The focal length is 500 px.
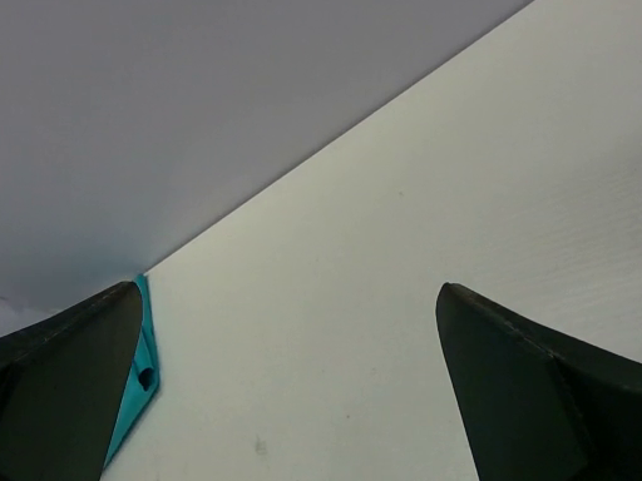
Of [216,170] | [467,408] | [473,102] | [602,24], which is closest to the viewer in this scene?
[467,408]

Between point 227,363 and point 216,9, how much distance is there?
310 millimetres

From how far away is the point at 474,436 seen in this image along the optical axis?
0.12 m

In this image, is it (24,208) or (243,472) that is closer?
(243,472)

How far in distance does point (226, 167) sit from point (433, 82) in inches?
9.04

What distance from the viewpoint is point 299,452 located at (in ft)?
1.22

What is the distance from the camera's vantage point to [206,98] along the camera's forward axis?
0.41 metres

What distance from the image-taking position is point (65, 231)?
1.930 ft

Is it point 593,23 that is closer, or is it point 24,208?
point 593,23

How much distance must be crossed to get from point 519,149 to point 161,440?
45.1 cm

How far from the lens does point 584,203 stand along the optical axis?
0.892 ft

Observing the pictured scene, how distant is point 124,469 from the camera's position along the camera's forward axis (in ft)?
1.86

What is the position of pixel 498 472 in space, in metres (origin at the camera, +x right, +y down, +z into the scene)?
(0.037, 0.049, 0.108)

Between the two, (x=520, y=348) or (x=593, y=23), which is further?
(x=593, y=23)

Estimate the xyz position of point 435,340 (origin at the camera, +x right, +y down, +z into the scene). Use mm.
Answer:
(70, 62, 312)

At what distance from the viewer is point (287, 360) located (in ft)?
1.33

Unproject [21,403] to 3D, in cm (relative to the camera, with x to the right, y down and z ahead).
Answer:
(-5.2, 2.9, 8.3)

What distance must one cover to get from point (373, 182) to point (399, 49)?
102mm

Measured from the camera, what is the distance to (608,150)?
0.882ft

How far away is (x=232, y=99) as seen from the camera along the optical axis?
410 millimetres

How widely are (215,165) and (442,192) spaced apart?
9.92 inches

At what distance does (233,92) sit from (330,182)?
4.36 inches

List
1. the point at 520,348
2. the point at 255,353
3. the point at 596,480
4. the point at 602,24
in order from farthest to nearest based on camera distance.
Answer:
the point at 255,353
the point at 602,24
the point at 520,348
the point at 596,480
